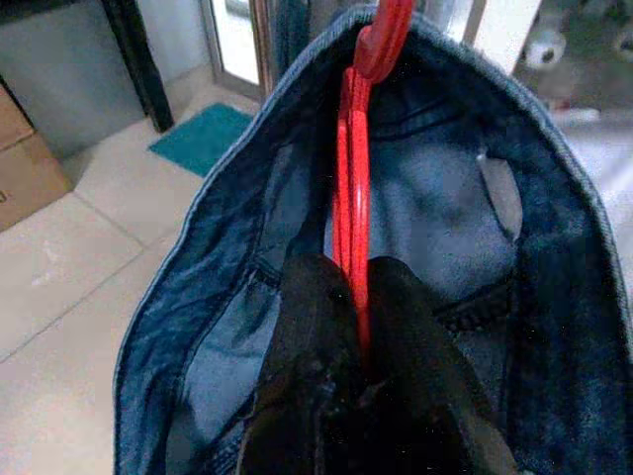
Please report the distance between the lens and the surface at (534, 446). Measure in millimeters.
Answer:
108 millimeters
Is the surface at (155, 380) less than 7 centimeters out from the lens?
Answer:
no
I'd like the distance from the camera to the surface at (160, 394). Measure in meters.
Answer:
0.155 meters
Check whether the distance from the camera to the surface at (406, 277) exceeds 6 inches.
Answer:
no
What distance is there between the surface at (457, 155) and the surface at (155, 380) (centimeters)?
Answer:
13.4 centimeters
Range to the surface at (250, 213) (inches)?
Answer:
4.9 inches
